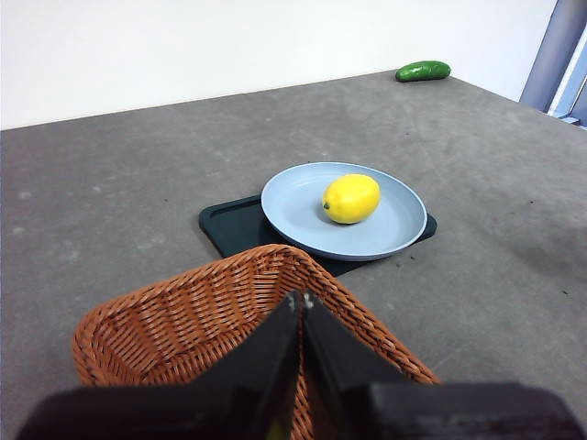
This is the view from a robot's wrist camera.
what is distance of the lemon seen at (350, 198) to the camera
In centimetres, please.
49.2 centimetres
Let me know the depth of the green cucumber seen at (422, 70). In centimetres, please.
99.3 centimetres
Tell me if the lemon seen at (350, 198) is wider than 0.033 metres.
yes
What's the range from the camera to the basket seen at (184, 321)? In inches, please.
13.5 inches
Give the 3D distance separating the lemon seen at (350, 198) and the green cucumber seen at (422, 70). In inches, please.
25.3 inches
